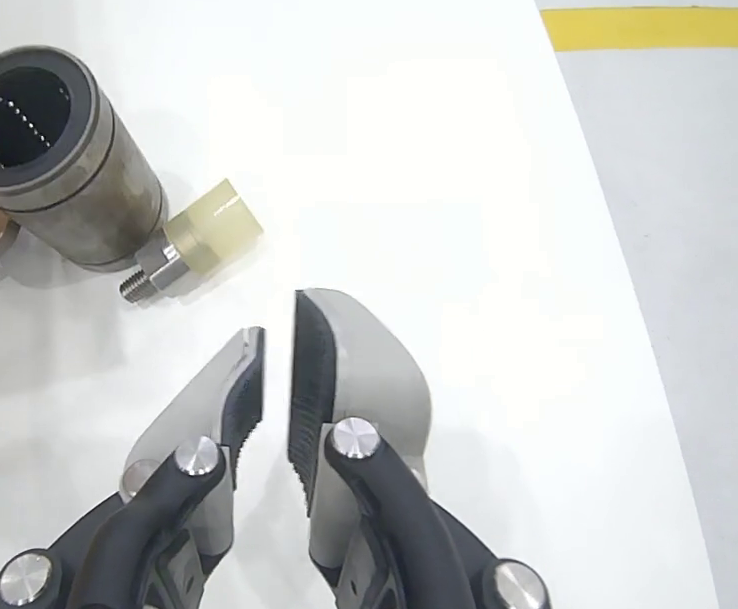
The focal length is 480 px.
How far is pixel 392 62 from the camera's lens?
228mm

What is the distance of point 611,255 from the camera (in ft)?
0.694

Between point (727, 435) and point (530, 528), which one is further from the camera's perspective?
point (727, 435)

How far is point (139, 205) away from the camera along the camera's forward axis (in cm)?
17.4

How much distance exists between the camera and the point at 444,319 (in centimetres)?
20.1

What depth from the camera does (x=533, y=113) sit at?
0.739 ft

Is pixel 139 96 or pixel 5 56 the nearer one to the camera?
pixel 5 56

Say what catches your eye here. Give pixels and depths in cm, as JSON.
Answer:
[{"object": "metal cylinder", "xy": [52, 159], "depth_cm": 13.0}, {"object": "small beige threaded fitting", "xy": [201, 238], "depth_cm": 17.7}]

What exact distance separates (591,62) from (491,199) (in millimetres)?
949

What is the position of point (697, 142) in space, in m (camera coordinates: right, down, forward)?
(0.578, -0.281, 0.957)

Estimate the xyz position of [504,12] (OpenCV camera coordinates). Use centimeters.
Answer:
(6.3, -13.3, 23.7)

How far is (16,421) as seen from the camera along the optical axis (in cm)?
17.9

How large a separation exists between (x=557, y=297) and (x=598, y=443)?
0.055 metres

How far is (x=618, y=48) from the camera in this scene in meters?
0.993

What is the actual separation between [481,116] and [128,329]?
17.7 cm

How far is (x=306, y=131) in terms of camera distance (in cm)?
21.7

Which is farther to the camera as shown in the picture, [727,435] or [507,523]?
[727,435]

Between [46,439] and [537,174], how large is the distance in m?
0.229
